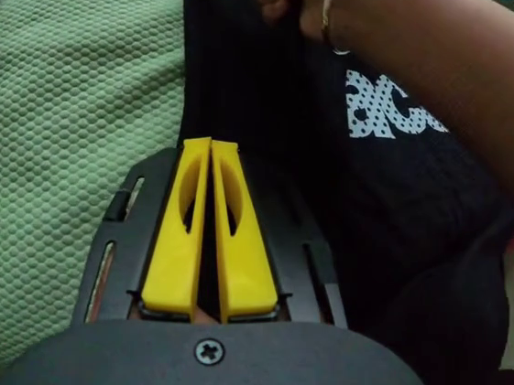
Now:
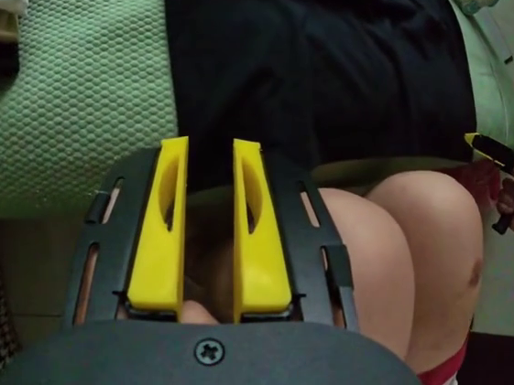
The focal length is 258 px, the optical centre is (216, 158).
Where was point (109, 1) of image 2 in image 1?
[68, 157]
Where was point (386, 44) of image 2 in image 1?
[439, 147]
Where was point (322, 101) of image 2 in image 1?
[364, 270]
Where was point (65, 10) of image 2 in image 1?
[13, 173]
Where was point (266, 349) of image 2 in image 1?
on the gripper
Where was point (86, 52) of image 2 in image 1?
[47, 247]
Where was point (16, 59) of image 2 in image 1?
out of view
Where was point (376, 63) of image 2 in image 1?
[429, 185]
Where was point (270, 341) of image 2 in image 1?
on the gripper
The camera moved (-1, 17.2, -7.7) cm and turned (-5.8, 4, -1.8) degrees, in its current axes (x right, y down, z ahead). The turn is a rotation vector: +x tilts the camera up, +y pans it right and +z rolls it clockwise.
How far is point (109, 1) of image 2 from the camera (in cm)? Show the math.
Match in image 1: (68, 157)
Lens distortion: too large to triangulate
Estimated depth ≈ 27.4 cm
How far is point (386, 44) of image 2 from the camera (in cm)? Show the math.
Match in image 1: (439, 147)
Lens distortion: too large to triangulate
Estimated depth ≈ 38.4 cm
